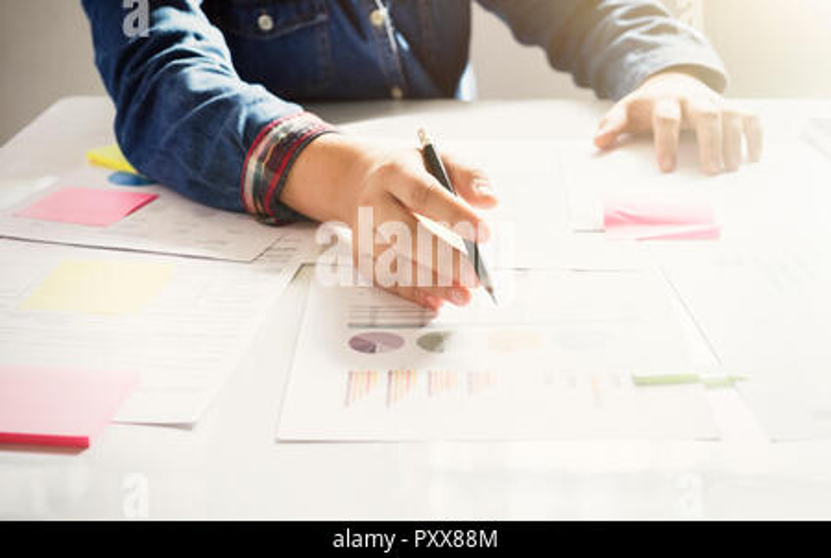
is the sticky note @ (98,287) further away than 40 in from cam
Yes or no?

no

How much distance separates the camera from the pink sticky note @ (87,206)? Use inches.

34.4 in

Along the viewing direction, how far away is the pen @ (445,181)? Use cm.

76.6 cm

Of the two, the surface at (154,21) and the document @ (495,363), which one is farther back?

the surface at (154,21)

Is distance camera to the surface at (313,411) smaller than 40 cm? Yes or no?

no

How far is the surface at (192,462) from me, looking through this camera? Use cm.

60.2 cm

